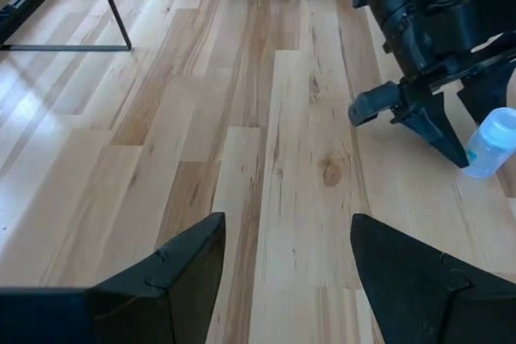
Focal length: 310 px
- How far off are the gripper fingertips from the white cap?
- 23 cm.
